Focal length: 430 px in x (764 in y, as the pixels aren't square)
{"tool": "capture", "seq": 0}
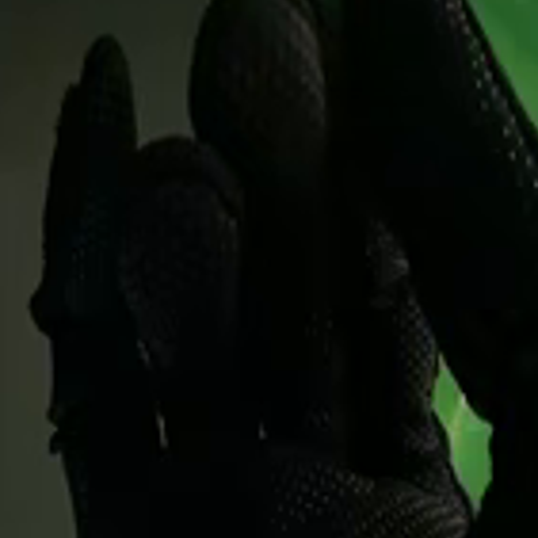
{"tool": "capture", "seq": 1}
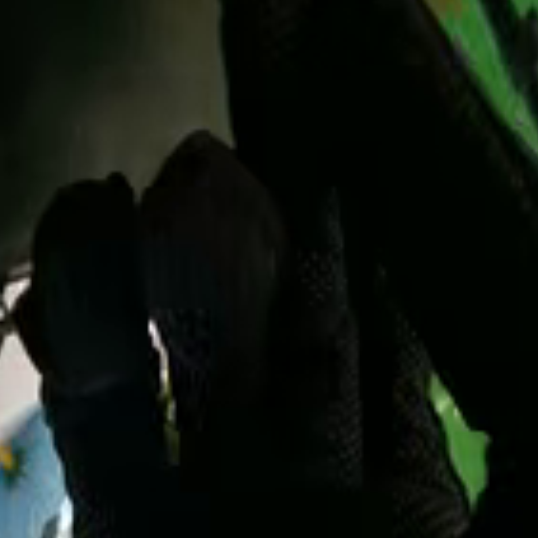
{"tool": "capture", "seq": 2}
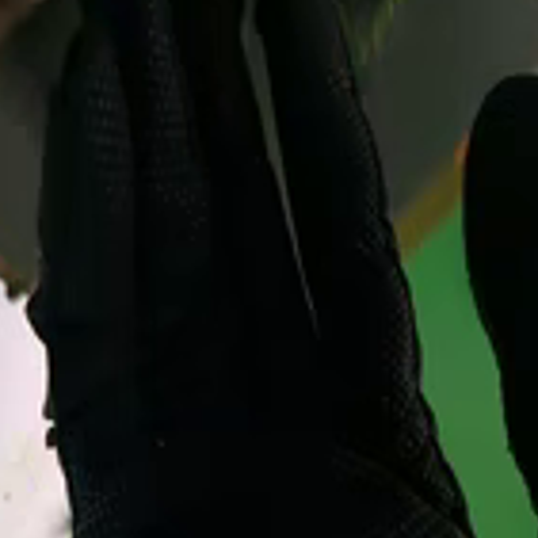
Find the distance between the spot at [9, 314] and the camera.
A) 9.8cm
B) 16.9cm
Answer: B) 16.9cm
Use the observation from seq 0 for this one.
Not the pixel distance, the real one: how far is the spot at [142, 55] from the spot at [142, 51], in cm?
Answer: 0.1cm
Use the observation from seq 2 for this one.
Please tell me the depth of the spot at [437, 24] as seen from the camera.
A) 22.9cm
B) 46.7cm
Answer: A) 22.9cm
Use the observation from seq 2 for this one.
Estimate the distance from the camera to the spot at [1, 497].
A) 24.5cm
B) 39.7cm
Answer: A) 24.5cm
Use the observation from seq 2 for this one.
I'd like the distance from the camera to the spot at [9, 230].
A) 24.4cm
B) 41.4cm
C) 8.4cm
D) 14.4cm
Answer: D) 14.4cm
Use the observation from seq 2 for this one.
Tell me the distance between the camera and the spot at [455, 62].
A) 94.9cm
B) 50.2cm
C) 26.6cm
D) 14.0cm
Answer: C) 26.6cm
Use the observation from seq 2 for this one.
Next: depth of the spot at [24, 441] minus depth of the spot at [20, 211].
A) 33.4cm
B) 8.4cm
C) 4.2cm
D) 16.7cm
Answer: B) 8.4cm
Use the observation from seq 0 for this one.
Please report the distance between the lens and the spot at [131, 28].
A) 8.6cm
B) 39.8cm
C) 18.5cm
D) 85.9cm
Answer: C) 18.5cm
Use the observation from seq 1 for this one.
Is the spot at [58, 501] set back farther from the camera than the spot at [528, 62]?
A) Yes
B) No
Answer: B) No
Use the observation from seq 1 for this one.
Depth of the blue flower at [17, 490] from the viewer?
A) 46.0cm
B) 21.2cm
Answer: B) 21.2cm
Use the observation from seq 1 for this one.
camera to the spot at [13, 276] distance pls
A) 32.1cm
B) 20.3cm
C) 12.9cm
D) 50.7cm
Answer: C) 12.9cm
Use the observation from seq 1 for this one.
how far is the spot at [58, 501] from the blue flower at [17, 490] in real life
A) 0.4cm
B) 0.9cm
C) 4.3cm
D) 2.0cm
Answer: D) 2.0cm
